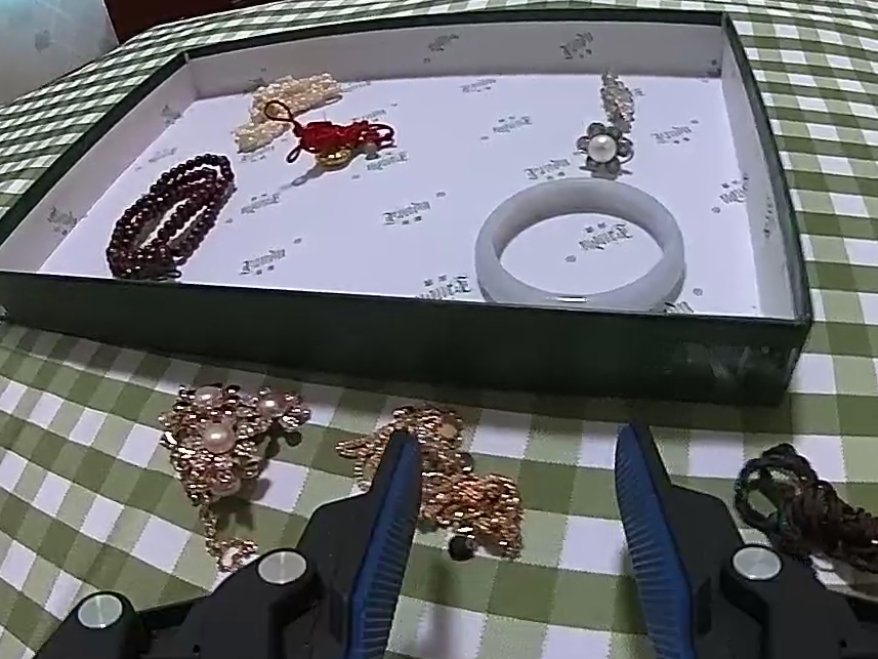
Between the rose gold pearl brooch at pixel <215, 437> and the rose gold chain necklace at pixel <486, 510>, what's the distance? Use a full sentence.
From the rose gold pearl brooch at pixel <215, 437> to the rose gold chain necklace at pixel <486, 510> it is 3.0 in.

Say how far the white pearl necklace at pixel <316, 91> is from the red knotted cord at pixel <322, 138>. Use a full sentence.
The estimated distance from the red knotted cord at pixel <322, 138> to the white pearl necklace at pixel <316, 91> is 2.8 in.

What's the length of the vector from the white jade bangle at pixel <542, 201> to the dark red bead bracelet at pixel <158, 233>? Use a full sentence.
Between the white jade bangle at pixel <542, 201> and the dark red bead bracelet at pixel <158, 233>, the distance is 6.3 in.

